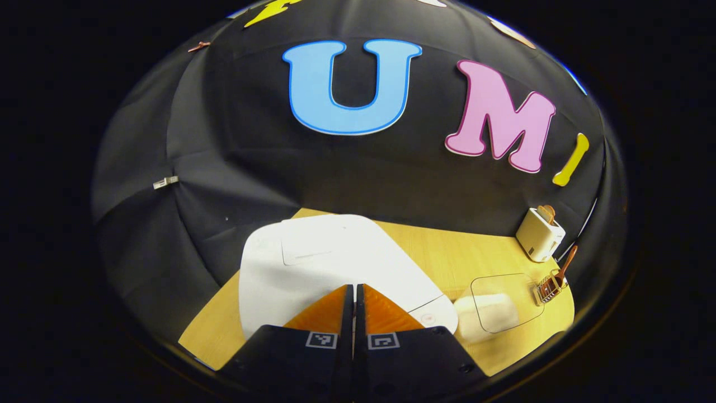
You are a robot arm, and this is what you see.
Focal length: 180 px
The cooker @ (324, 263) has a depth from the camera of 0.205 m.
The button @ (428, 318) has a depth from the camera of 0.130 m.
Seen from the camera, the table @ (464, 252) lies at a depth of 0.515 m.
The camera's distance to the spot at (344, 293) comes out to 0.125 m.
Measured from the camera, the closer of the spot at (324, 102) and the spot at (406, 216) is the spot at (324, 102).
